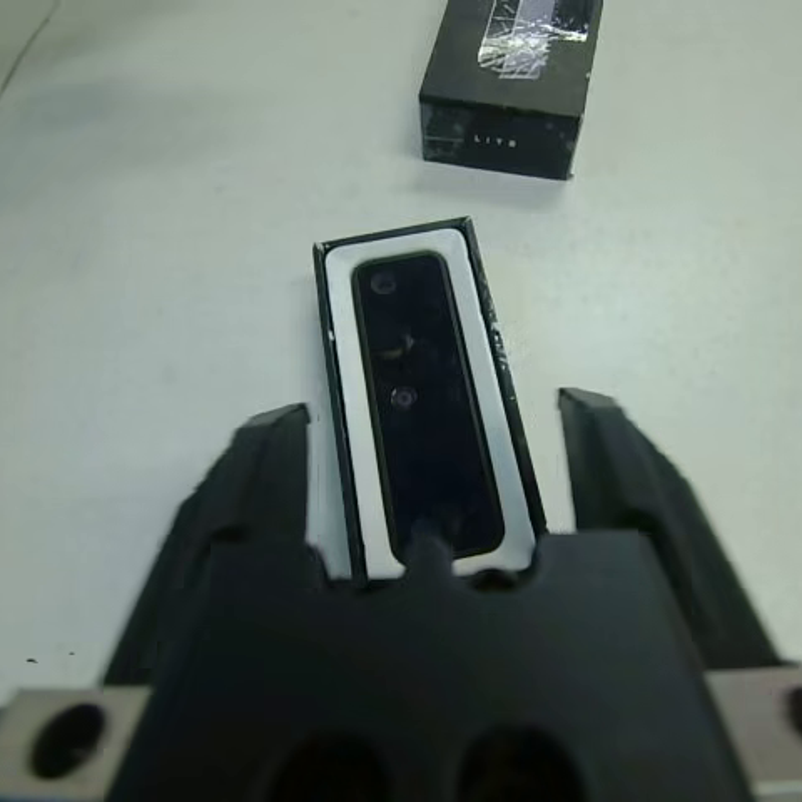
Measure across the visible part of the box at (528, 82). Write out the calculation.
Physical span ≈ 5.2 cm
Endpoints: (428, 68), (587, 91)
Span in the image = sqrt((587 - 428)^2 + (91 - 68)^2) = 161 px
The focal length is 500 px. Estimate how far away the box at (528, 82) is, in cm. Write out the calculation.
Distance = focal length * physical span / span in the image = 500 * 5.2 / 161 = 16.1 cm
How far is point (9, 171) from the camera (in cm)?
18.8
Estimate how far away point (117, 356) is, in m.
0.162
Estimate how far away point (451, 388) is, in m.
0.133
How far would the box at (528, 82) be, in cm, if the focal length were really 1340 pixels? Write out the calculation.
Distance = focal length * physical span / span in the image = 1340 * 5.2 / 161 = 43.3 cm
